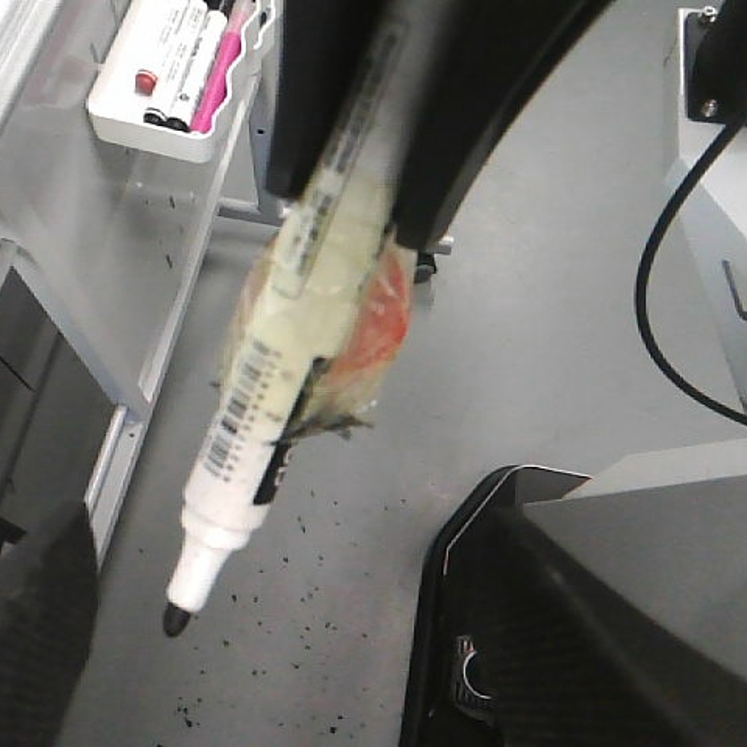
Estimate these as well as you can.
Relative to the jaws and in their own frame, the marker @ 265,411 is 3 mm to the left, 18 mm up and 14 mm forward.
